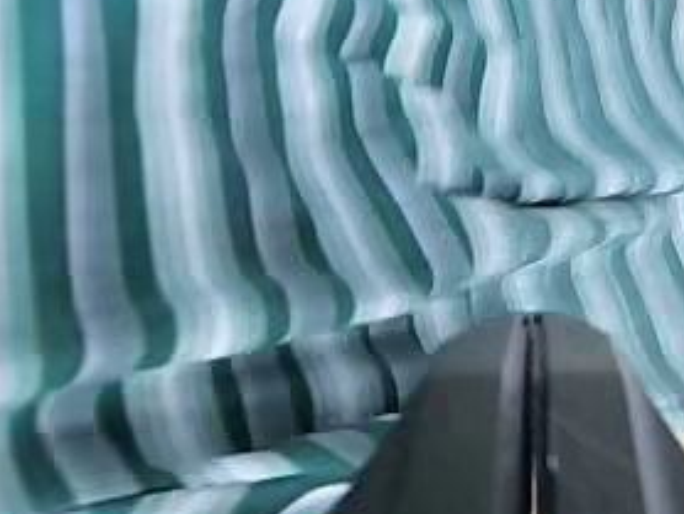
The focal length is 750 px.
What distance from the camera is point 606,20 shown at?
1.045ft

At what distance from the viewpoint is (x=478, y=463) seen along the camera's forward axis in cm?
6.4

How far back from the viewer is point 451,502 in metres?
0.061

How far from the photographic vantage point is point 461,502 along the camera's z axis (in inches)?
2.40

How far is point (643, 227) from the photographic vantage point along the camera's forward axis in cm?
27.9

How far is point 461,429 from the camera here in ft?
0.222

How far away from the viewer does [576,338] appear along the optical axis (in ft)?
0.259
